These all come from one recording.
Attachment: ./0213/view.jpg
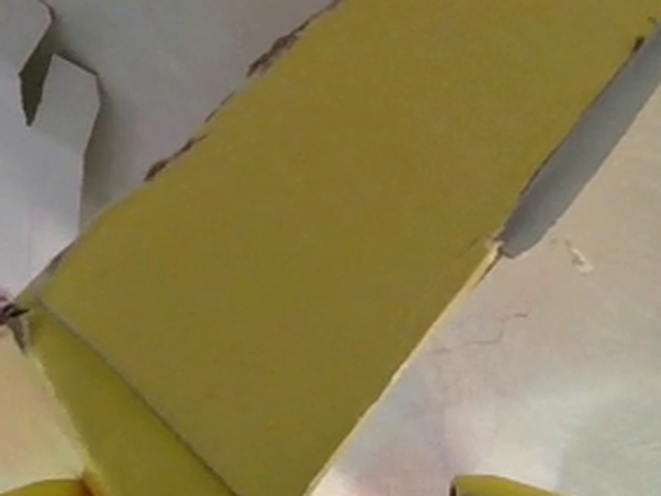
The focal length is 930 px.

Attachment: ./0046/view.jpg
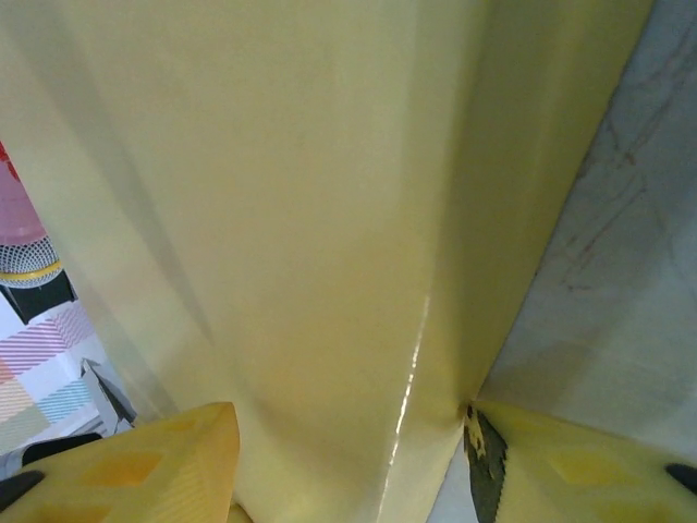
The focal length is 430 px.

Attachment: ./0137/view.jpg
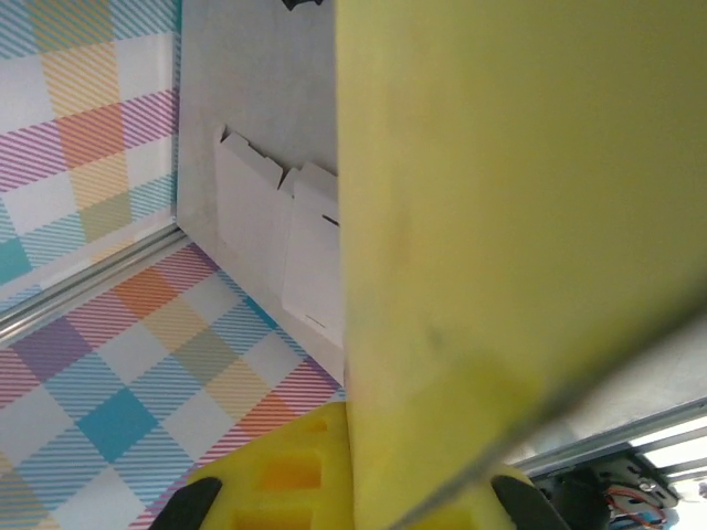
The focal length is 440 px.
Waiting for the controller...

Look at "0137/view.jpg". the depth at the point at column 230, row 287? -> ~890mm
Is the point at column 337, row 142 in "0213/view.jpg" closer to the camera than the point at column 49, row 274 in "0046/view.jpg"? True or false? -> true
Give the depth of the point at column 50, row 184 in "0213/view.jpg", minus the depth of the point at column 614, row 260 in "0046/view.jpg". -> 322mm
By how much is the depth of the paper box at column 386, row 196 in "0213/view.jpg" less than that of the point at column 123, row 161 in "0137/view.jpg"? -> 580mm
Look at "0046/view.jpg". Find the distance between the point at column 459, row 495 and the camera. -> ~114mm
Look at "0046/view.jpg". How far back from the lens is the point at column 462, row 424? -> ~95mm
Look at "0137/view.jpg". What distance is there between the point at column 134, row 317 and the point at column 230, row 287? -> ~187mm
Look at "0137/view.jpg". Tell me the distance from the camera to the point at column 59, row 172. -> ~600mm
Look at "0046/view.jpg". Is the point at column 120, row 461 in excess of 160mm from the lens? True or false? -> false
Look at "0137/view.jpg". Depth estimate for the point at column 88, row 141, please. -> ~603mm
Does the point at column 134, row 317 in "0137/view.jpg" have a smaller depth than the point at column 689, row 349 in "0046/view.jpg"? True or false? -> false
